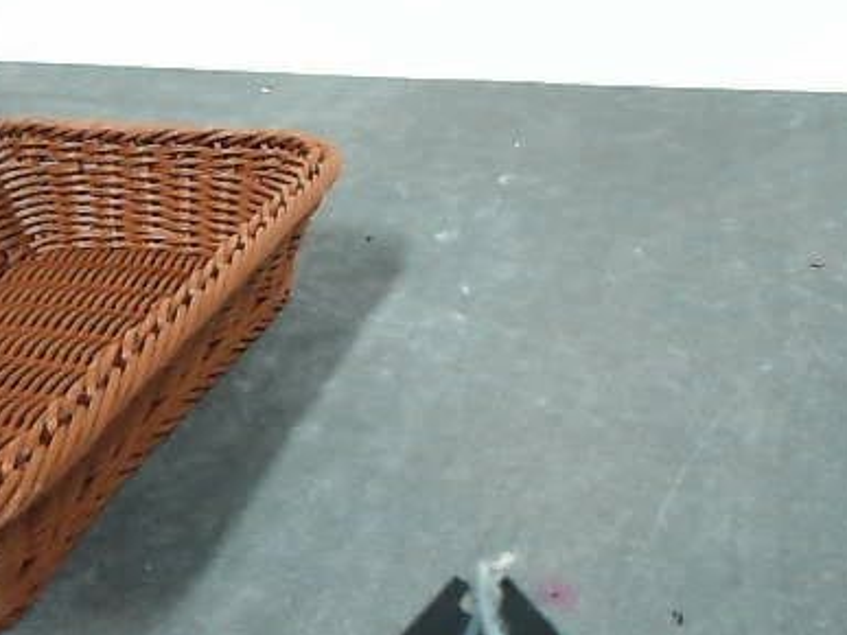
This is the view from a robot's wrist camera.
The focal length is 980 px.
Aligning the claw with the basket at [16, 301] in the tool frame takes 207 mm to the left and 42 mm down.
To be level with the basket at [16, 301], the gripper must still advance 306 mm.
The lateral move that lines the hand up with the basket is 207 mm to the left.
